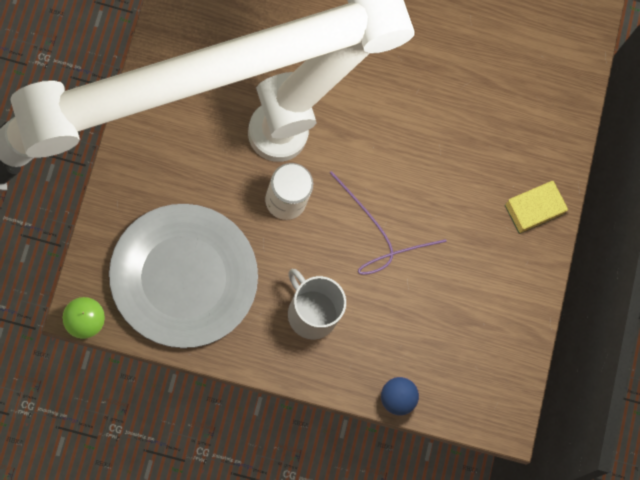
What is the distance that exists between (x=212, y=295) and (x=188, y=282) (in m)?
0.048

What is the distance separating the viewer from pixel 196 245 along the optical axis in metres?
2.768

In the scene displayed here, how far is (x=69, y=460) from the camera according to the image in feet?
10.969

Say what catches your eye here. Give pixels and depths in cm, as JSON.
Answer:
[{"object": "can", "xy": [289, 191], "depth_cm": 270.5}]

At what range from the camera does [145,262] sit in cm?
274.8

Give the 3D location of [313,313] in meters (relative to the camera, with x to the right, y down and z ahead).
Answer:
(-0.012, 0.130, 2.763)

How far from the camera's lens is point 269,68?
7.811ft

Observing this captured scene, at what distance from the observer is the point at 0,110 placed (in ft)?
11.580

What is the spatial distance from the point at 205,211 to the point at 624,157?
0.839m

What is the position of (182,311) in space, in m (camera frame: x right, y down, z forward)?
(-0.241, 0.125, 2.733)

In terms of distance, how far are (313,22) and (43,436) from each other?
1.362 m

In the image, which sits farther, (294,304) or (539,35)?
(539,35)

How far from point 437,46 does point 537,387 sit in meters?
0.666

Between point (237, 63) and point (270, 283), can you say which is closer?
point (237, 63)

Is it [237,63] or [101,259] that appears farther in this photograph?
[101,259]

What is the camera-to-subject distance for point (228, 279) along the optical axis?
2758 mm

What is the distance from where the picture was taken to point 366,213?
9.273ft

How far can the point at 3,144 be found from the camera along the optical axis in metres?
2.394
